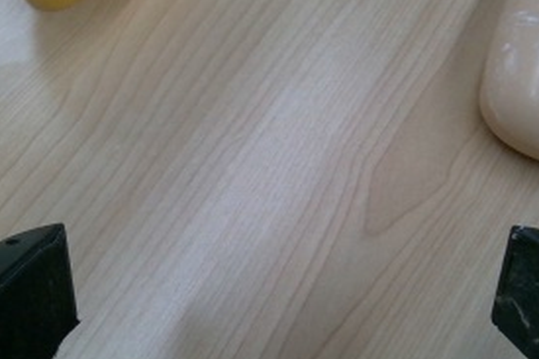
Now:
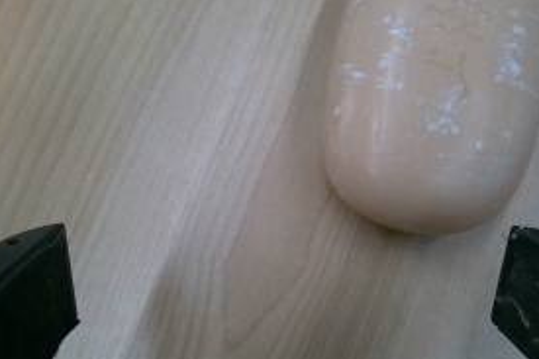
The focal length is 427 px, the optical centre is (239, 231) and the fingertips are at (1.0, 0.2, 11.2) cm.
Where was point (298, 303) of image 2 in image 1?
[436, 209]
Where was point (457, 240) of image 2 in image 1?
out of view
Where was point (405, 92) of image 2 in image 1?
out of view
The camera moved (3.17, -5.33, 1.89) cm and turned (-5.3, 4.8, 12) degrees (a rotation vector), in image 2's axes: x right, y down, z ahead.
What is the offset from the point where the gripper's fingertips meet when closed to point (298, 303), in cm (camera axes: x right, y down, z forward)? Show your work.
Match in image 1: (436, 209)
Lens distortion: small
Without the rotation = (436, 209) rotated by (5.3, -4.8, -12) degrees = (384, 135)
Shift in y = 135 - 303 = -168 px
Pixels from centre = 135 - 231 = -96 px
Depth = (focal length * move down - pixels from centre * move ahead) / shift = (427 * (-5.33) - (-96) * 1.89) / (-168) = (-2275.91 - (-181.44)) / (-168) = -2094.47 / (-168) = 12.5 cm
Right of the camera = (x - centre x) * depth / focal length = (298 - 239) * 12.5 / 427 = 1.7 cm
Down from the camera = (y - centre y) * depth / focal length = (303 - 231) * 12.5 / 427 = 2.1 cm
From the fingertips = (right, down, depth) - fingertips = (1.7, 2.1, 12.5) - (1.0, 0.2, 11.2) = (0.7, 1.9, 1.3) cm
Between the fingers? no
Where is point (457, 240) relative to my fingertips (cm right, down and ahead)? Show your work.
Match in image 1: out of view, so can't triangulate
Estimated depth ~ 12.5 cm
Right of the camera = (x - centre x) * depth / focal length = (457 - 239) * 12.5 / 427 = 6.4 cm
Down from the camera = (y - centre y) * depth / focal length = (240 - 231) * 12.5 / 427 = 0.3 cm
From the fingertips = (right, down, depth) - fingertips = (6.4, 0.3, 12.5) - (1.0, 0.2, 11.2) = (5.4, 0.1, 1.3) cm
Between the fingers? no
